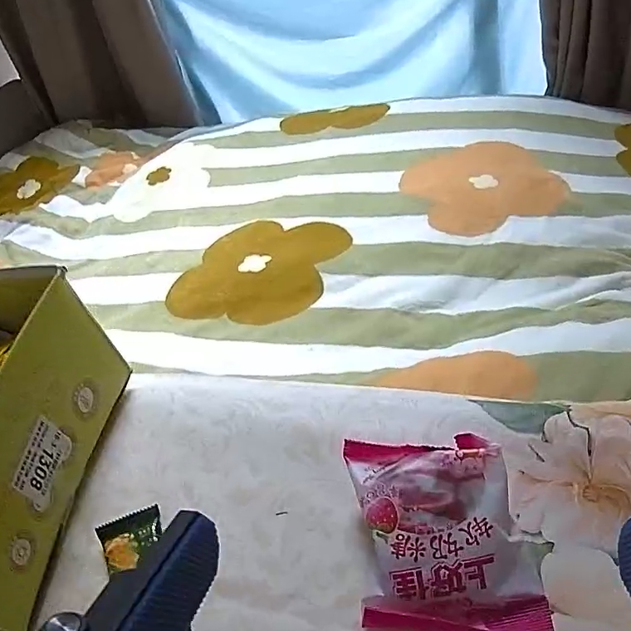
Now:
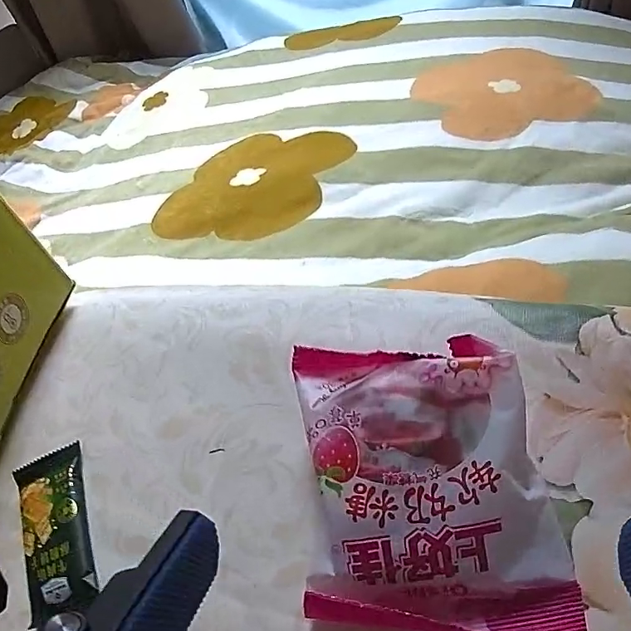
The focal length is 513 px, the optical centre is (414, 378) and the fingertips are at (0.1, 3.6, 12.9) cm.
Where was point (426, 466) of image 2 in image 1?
[443, 521]
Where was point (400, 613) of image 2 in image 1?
[429, 619]
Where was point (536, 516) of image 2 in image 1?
[516, 552]
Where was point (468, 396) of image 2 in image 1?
[470, 475]
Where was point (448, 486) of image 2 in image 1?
[459, 534]
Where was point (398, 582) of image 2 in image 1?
[427, 598]
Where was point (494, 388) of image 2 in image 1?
[487, 469]
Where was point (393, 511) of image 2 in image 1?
[423, 551]
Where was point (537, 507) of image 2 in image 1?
[517, 547]
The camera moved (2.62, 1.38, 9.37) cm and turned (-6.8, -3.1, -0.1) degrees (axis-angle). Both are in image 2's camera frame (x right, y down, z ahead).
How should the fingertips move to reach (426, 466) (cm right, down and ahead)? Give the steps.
Match in image 1: (443, 521)
Lens distortion: small
Without the rotation = (443, 521) rotated by (6.8, 3.1, 0.1) degrees = (470, 458)
Disparity in x = 470 − 426 = 44 px
Pixels from centre = 470 − 414 = 56 px
Depth = (focal length × move right − pixels from centre × move ahead) / disparity = (513 × 2.62 − 56 × 9.37) / 44 = (1344.06 − 524.72) / 44 = 819.34 / 44 = 18.6 cm
Right of the camera = (x − centre x) × depth / focal length = (426 − 414) × 18.6 / 513 = 0.4 cm
Down from the camera = (y − centre y) × depth / focal length = (466 − 378) × 18.6 / 513 = 3.2 cm
From the fingertips = (right, down, depth) − fingertips = (0.4, 3.2, 18.6) − (0.1, 3.6, 12.9) = (0.3, -0.4, 5.7) cm
Is that point where the fingertips would close? no
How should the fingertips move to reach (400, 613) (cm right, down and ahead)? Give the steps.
Match in image 1: (429, 619)
Lens distortion: too large to triangulate
Estimated depth ≈ 16.7 cm
Right of the camera ≈ -0.5 cm
Down from the camera ≈ 8.3 cm
From the fingertips = (right, down, depth) − fingertips = (-0.5, 8.3, 16.7) − (0.1, 3.6, 12.9) = (-0.6, 4.7, 3.8) cm
Is that point where the fingertips would close? no
